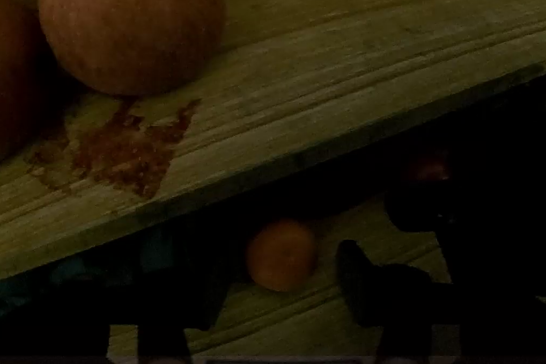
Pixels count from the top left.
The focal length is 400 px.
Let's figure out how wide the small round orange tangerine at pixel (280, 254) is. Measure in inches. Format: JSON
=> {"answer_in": 1}
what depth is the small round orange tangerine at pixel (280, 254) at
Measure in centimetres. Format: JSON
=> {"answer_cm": 15}
